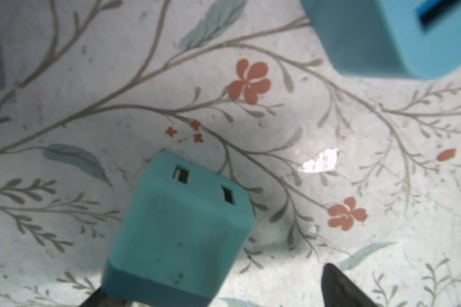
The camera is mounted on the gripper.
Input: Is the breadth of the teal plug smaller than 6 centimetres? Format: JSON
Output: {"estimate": true}
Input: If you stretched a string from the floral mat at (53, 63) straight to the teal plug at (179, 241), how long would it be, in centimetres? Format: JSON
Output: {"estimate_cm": 7.0}
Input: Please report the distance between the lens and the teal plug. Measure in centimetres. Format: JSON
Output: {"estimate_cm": 6.8}
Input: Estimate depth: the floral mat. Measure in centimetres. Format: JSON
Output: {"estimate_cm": 7.2}
